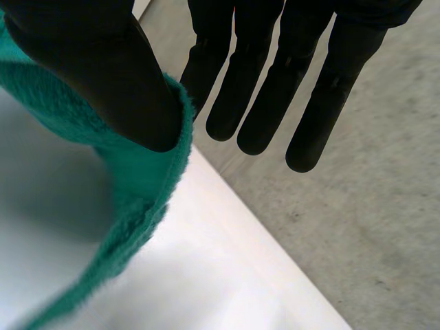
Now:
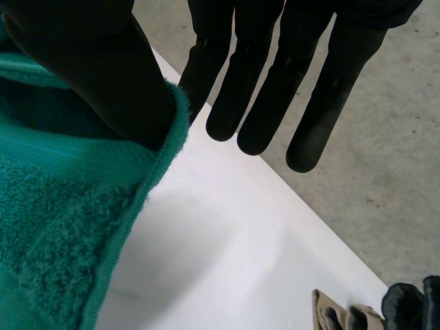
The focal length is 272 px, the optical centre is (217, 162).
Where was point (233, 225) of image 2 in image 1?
[222, 303]
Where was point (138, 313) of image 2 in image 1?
out of view
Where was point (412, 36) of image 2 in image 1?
[410, 117]
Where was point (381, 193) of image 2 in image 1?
[392, 275]
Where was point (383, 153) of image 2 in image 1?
[390, 230]
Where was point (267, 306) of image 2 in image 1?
out of view
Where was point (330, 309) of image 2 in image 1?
out of view
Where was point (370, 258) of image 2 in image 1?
out of view
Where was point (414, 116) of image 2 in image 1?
[420, 194]
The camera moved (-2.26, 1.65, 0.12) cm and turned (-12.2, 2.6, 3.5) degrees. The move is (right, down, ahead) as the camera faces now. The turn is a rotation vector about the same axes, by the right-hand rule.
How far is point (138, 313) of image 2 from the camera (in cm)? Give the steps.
Match in image 1: out of view, so can't triangulate
Depth by eye ≈ 20.6 cm
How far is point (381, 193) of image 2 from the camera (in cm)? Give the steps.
Match in image 1: (392, 275)
Lens distortion: small
Corrected for the turn = (392, 275) rotated by (12.2, -2.6, -3.5) degrees = (370, 200)
Shift in x = 370 − 381 = -11 px
Pixels from centre = 370 − 217 = 153 px
Depth = (focal length × move right − pixels from centre × move ahead) ÷ shift = (272 × (-2.26) − 153 × 0.12) ÷ (-11) = (-614.72 − 18.36) ÷ (-11) = -633.08 ÷ (-11) = 57.6 cm
